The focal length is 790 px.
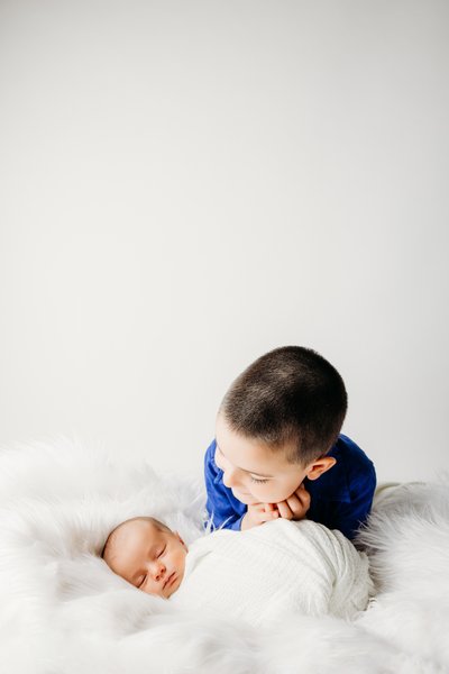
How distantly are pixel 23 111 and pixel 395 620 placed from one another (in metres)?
1.81

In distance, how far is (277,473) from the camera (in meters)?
1.15

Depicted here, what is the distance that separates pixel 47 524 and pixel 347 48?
1502 mm

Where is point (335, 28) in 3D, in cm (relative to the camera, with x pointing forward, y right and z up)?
(211, 29, 82)

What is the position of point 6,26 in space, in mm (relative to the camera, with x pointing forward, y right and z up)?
(2252, -621, 883)

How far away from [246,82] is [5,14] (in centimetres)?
72

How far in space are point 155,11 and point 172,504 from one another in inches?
55.3

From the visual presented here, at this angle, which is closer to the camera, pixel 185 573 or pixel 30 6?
pixel 185 573

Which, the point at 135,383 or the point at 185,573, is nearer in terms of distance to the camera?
the point at 185,573

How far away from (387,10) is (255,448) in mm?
1443

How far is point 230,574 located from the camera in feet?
3.75

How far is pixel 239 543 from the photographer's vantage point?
1184 mm

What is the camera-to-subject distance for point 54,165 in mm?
2297

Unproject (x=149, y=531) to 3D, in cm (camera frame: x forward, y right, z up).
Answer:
(132, -12, -32)

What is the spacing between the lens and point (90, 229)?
7.54 feet

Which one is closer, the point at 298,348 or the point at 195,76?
the point at 298,348

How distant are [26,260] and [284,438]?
145 cm

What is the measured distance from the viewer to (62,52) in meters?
2.25

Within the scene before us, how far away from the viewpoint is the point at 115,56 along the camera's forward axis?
222 cm

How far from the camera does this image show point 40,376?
94.0 inches

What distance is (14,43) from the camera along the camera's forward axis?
226 cm
